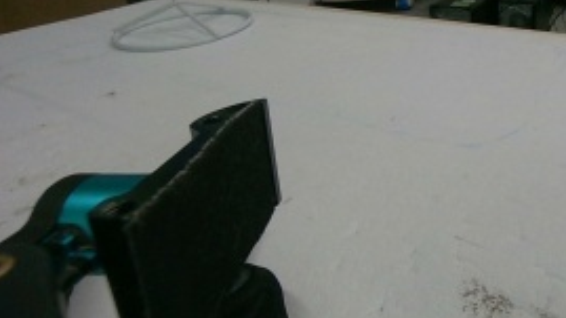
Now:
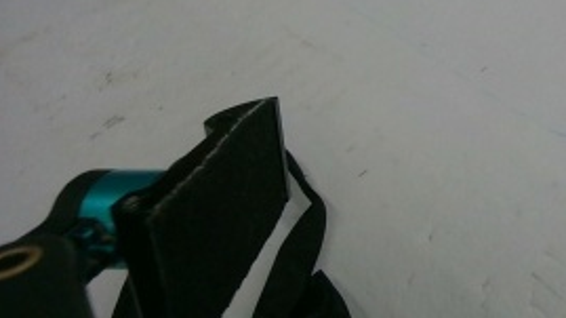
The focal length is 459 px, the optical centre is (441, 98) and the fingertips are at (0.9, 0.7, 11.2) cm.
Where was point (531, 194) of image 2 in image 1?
[445, 186]
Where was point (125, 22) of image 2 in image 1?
[44, 142]
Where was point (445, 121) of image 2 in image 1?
[362, 154]
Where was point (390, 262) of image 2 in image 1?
[318, 255]
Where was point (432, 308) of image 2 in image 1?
[363, 280]
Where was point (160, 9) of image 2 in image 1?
[83, 128]
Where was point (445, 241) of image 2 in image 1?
[370, 231]
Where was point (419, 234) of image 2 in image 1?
[345, 231]
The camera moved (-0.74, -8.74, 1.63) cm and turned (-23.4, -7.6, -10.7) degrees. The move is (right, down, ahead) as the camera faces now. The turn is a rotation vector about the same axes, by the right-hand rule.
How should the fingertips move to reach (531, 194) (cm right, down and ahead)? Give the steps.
Same point in image 1: (445, 186)
Lens distortion: small
With the camera's turn undone = (445, 186) rotated by (23.4, 7.6, 10.7) degrees = (508, 2)
Disparity in y = 2 - 194 = -192 px
Pixels from centre = 2 - 98 = -96 px
Depth = (focal length * move down - pixels from centre * move ahead) / disparity = (459 * (-8.74) - (-96) * 1.63) / (-192) = (-4011.66 - (-156.48)) / (-192) = -3855.18 / (-192) = 20.1 cm
Right of the camera = (x - centre x) * depth / focal length = (531 - 441) * 20.1 / 459 = 3.9 cm
Down from the camera = (y - centre y) * depth / focal length = (194 - 98) * 20.1 / 459 = 4.2 cm
From the fingertips = (right, down, depth) - fingertips = (3.9, 4.2, 20.1) - (0.9, 0.7, 11.2) = (3.0, 3.5, 8.9) cm
Between the fingers? no
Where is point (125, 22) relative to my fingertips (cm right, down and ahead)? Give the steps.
Same point in image 1: (44, 142)
Lens distortion: small
With the camera's turn undone = (44, 142) rotated by (23.4, 7.6, 10.7) degrees = (132, -114)
Disparity in y = -114 - 22 = -136 px
Pixels from centre = -114 - 98 = -212 px
Depth = (focal length * move down - pixels from centre * move ahead) / disparity = (459 * (-8.74) - (-212) * 1.63) / (-136) = (-4011.66 - (-345.56)) / (-136) = -3666.1 / (-136) = 27.0 cm
Right of the camera ≈ -18.8 cm
Down from the camera ≈ -4.5 cm
From the fingertips = (right, down, depth) - fingertips = (-18.8, -4.5, 27.0) - (0.9, 0.7, 11.2) = (-19.7, -5.2, 15.8) cm
Between the fingers? no
